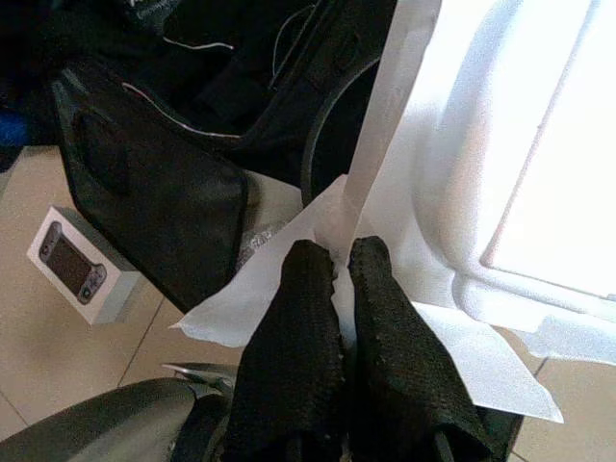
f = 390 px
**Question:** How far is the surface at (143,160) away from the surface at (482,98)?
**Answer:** 54.5 centimetres

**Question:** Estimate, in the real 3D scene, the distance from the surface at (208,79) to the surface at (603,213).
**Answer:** 41.7 centimetres

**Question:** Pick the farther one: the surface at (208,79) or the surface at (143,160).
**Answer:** the surface at (143,160)

